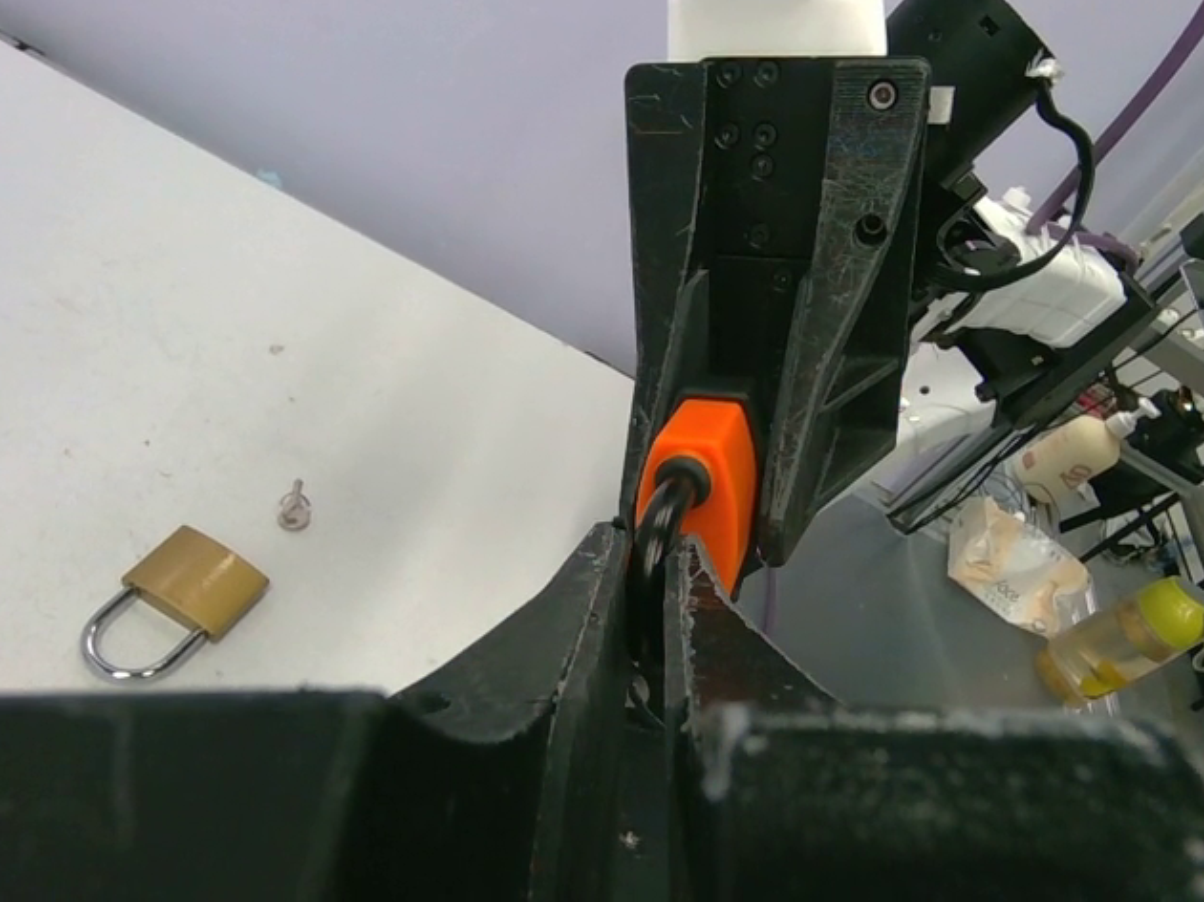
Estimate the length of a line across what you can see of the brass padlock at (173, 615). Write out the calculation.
Actual size: about 6.1 cm
Opposite edges: (129, 571), (201, 643)
Apparent size = sqrt((201 - 129)^2 + (643 - 571)^2) = 102 px
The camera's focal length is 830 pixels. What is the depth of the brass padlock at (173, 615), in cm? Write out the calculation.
Depth = focal length * actual size / apparent size = 830 * 6.1 / 102 = 49.6 cm
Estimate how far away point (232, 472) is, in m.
0.584
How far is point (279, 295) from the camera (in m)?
0.701
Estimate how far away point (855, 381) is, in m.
0.206
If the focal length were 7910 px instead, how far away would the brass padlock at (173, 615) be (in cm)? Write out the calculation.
Depth = focal length * actual size / apparent size = 7910 * 6.1 / 102 = 473.0 cm
